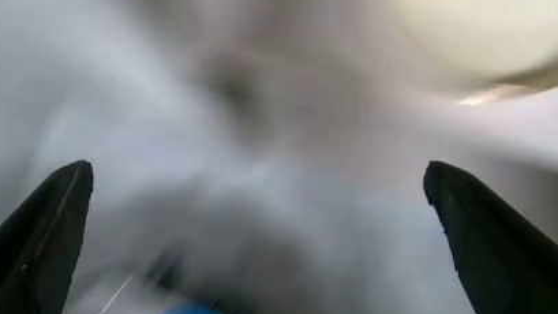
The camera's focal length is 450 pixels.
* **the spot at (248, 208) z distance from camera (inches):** 27
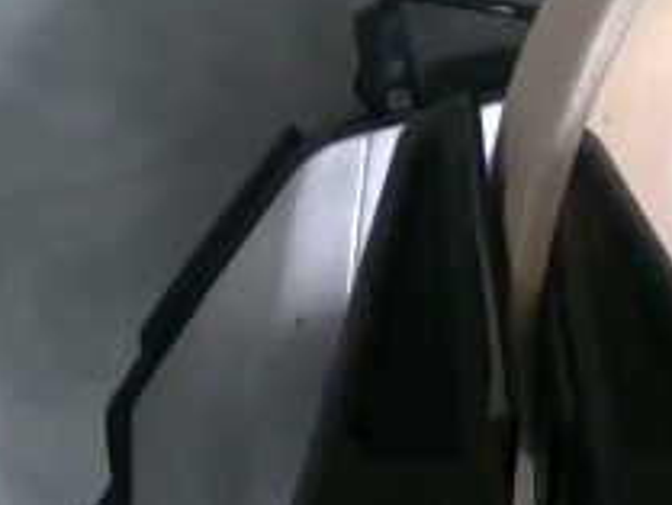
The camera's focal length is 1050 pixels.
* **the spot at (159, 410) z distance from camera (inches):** 19
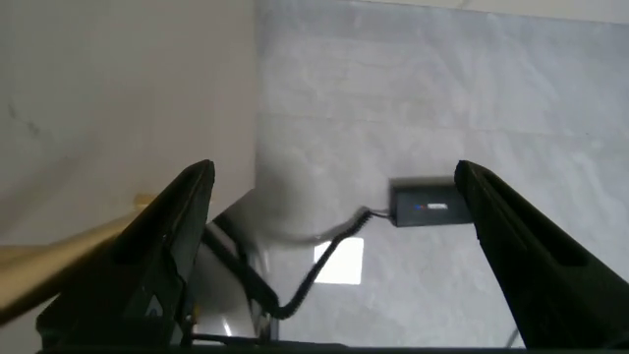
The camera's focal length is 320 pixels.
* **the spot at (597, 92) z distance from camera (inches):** 32
